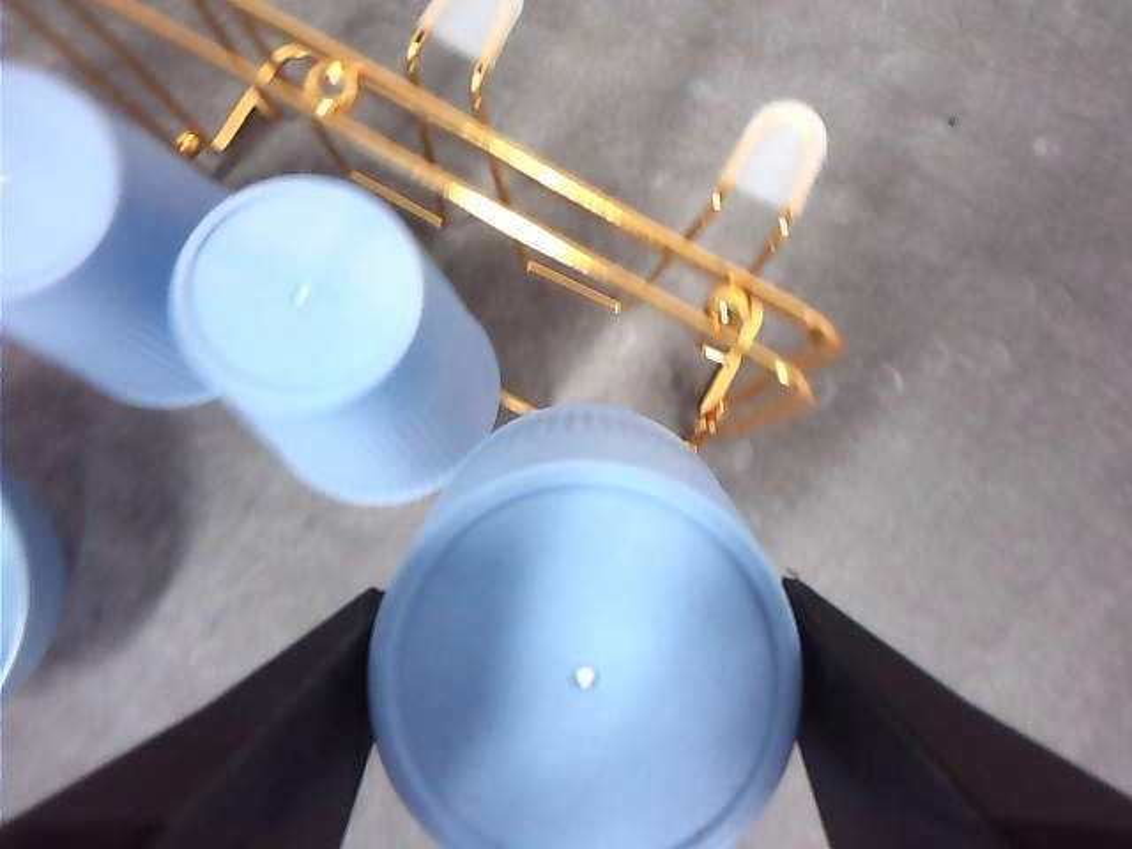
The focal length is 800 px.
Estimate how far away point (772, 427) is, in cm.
32.5
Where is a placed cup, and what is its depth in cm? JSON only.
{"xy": [588, 658], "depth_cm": 10.2}
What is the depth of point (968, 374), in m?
0.325
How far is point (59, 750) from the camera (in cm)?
31.7
